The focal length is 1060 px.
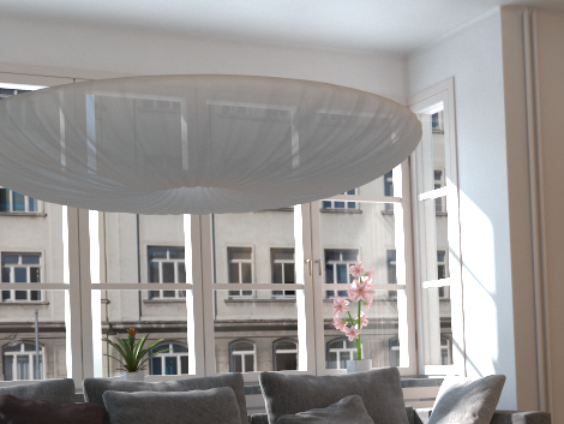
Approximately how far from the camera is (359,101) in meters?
2.93

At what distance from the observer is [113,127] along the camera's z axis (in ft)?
9.22

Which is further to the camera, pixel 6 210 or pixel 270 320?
pixel 6 210

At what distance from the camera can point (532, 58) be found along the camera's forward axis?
19.3 ft

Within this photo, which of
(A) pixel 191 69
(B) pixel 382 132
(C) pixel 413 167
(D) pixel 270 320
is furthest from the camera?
(D) pixel 270 320

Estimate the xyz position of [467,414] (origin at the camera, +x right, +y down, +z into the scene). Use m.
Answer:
(0.89, 0.97, 5.02)

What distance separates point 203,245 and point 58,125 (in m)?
3.12

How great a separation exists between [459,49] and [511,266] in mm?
1330

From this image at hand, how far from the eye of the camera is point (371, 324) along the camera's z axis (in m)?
54.7

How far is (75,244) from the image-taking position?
5.62 metres

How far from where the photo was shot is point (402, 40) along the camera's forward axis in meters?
6.37

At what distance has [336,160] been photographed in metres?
3.11

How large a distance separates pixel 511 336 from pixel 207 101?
3317mm

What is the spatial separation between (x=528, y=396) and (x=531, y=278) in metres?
0.63

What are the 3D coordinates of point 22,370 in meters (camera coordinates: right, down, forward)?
(-14.18, 8.62, 57.27)

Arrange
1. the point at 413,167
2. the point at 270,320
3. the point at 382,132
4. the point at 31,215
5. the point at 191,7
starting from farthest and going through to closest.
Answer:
the point at 31,215 > the point at 270,320 > the point at 413,167 > the point at 191,7 > the point at 382,132

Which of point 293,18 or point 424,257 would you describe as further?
point 424,257

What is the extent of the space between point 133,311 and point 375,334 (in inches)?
501

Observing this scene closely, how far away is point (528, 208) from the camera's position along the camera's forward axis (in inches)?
226

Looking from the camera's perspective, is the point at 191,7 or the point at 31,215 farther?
the point at 31,215

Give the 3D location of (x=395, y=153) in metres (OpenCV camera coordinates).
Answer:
(0.34, -0.18, 3.27)

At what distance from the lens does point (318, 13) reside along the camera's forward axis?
5.85m

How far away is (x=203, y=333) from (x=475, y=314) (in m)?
1.52
